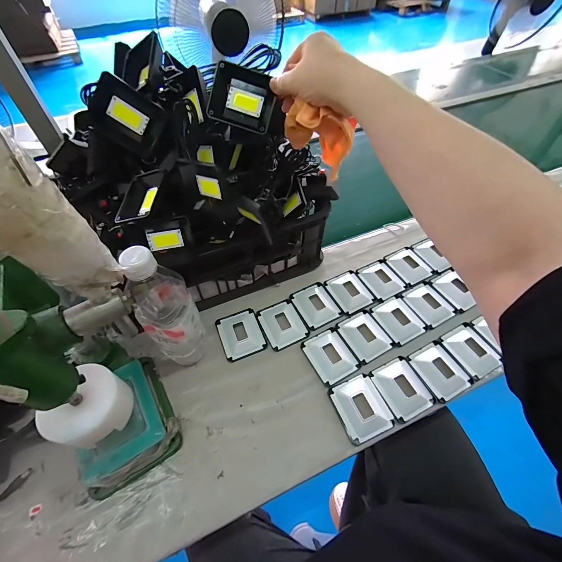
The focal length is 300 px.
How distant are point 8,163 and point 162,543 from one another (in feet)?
1.356

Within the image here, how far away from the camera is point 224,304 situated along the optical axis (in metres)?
0.527

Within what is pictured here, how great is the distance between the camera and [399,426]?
16.19 inches

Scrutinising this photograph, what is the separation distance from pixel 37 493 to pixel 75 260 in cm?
35.2

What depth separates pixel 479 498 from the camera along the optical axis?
1.583 feet

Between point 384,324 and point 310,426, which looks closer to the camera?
point 310,426

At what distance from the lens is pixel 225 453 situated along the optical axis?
395 millimetres

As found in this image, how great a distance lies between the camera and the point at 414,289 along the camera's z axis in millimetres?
546

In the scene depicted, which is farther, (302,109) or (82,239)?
(302,109)

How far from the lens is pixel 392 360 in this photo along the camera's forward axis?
1.535ft

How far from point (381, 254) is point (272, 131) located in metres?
0.323

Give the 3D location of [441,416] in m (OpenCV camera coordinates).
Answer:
(0.300, 0.252, 0.556)

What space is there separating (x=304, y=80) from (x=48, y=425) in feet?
1.432

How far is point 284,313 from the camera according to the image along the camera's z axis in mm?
514

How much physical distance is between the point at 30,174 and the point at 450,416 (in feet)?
2.237

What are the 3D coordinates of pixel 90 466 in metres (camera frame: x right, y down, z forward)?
(-0.227, 0.221, 0.354)

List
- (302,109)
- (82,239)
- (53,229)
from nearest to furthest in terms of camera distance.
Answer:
(53,229), (82,239), (302,109)

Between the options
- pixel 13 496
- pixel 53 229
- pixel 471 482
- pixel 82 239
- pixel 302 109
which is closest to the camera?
pixel 53 229

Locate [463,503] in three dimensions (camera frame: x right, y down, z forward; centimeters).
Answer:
(29.7, 36.0, 48.5)

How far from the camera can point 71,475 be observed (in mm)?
375

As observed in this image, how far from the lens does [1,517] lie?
36.3 centimetres

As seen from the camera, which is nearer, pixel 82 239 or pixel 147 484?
pixel 82 239

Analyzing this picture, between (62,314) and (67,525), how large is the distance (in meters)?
0.280
